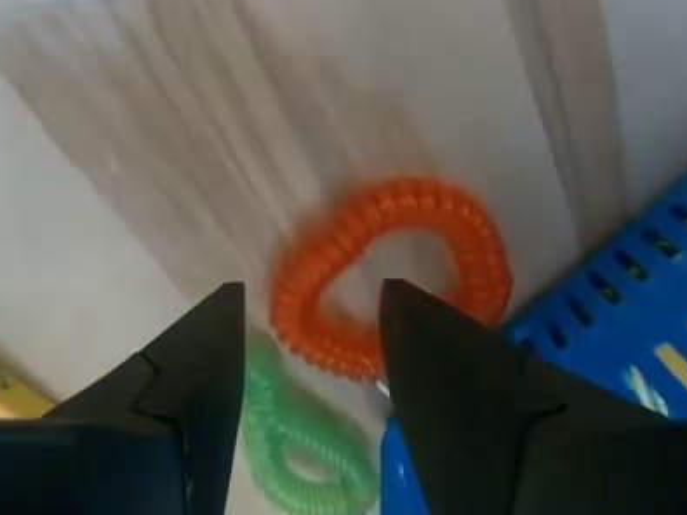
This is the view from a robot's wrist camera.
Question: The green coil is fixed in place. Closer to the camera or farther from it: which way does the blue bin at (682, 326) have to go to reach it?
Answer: farther

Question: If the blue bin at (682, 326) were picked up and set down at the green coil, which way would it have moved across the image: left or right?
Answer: left

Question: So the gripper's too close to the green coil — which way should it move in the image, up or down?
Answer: up

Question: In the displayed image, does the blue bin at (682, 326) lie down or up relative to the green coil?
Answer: up

